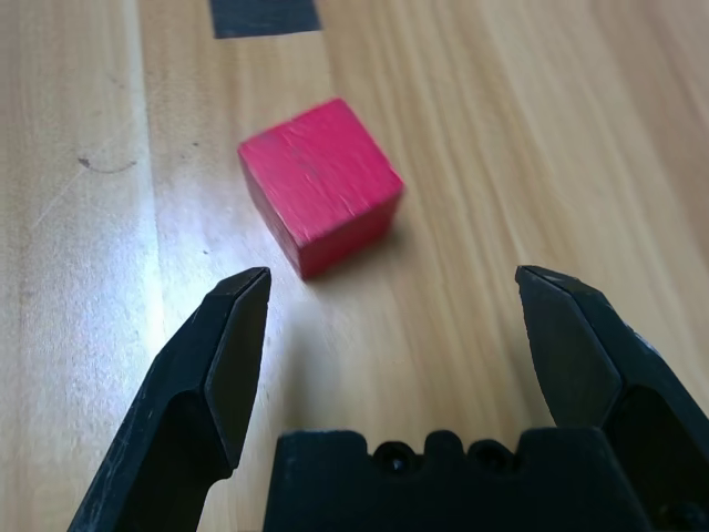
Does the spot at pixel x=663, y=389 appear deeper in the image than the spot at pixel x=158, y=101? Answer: nope
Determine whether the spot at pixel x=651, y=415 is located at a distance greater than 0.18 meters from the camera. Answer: nope
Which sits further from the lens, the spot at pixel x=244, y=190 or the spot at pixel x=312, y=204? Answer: the spot at pixel x=244, y=190
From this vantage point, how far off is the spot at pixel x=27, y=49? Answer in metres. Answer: approximately 0.183 meters
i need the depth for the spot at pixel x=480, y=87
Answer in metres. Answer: approximately 0.197 meters
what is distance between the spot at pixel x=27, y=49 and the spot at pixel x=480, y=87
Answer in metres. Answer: approximately 0.197 meters
